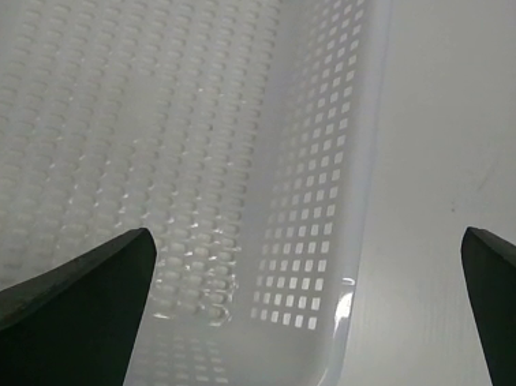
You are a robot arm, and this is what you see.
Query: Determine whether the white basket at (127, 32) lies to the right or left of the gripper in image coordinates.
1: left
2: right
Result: 1: left
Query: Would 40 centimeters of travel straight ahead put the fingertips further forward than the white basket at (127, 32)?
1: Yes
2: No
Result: 1: Yes
